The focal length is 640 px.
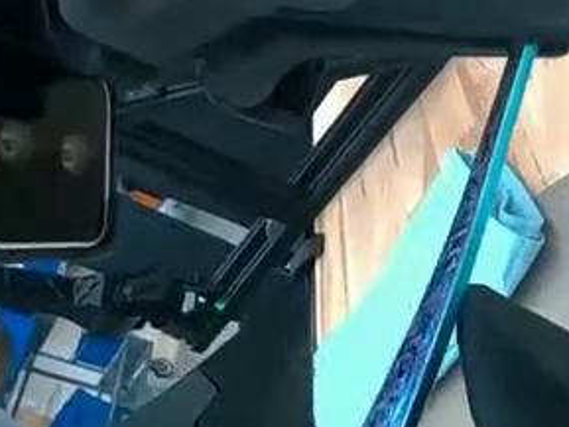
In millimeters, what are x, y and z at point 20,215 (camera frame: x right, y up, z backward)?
(-53, 0, -132)

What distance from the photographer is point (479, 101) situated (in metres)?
0.472

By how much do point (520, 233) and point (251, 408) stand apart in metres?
0.311

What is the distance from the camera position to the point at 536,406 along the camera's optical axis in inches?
2.91

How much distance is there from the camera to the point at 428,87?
55.5 centimetres

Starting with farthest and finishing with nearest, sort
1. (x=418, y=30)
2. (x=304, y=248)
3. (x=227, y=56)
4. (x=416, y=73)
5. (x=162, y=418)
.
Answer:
(x=304, y=248), (x=416, y=73), (x=227, y=56), (x=418, y=30), (x=162, y=418)

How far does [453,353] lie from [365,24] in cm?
30.2

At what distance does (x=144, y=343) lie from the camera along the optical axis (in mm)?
3962

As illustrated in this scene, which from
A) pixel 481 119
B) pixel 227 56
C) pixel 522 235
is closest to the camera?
pixel 227 56

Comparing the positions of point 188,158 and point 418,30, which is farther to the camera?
point 188,158

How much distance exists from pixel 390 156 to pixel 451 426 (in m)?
0.267

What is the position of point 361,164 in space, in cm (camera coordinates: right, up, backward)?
(7.5, 4.8, -61.7)

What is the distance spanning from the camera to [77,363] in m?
4.080

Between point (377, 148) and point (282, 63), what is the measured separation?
47.1 centimetres

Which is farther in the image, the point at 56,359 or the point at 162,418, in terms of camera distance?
the point at 56,359

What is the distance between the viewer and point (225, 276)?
0.786 m

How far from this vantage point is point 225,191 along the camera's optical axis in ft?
2.121

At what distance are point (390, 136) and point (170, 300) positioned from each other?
0.374 metres

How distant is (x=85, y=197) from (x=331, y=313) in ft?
1.412

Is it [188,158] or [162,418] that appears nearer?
[162,418]

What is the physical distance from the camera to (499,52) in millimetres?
111

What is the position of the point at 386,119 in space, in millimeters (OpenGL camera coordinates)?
(96, 88, -586)

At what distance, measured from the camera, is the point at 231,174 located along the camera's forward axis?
642 mm
